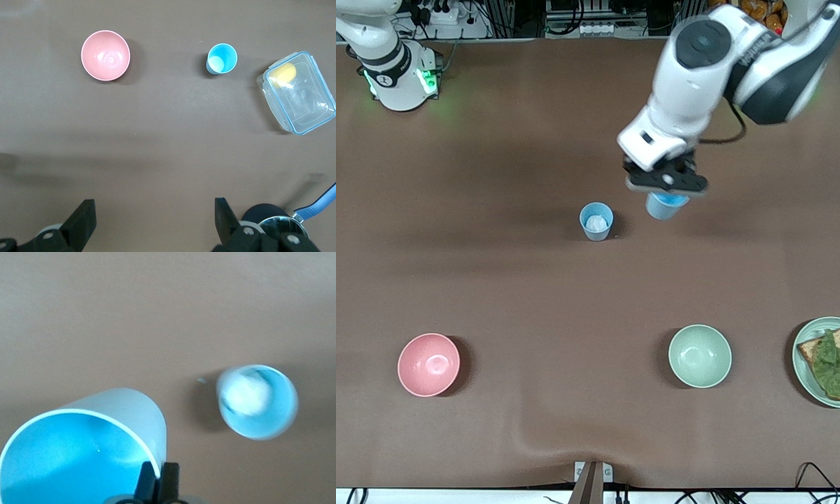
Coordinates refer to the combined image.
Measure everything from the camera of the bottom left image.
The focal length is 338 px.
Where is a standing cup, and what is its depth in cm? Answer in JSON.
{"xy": [258, 401], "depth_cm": 40.1}
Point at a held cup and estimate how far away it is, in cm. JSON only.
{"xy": [79, 455], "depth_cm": 20.2}
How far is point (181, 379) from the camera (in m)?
0.42
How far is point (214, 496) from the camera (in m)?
0.45
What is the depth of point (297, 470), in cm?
44.8
